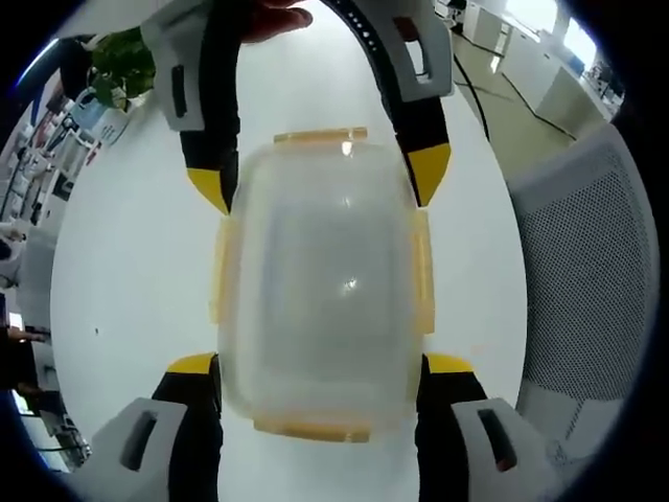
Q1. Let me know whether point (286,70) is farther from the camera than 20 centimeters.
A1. yes

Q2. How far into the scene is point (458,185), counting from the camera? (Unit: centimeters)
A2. about 18.8 centimeters

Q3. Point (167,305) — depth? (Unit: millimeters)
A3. about 196 millimeters

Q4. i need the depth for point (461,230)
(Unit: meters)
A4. about 0.177 meters

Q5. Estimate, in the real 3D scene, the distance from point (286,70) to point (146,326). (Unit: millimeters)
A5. about 438 millimeters

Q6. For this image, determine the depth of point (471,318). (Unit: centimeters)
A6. about 15.6 centimeters

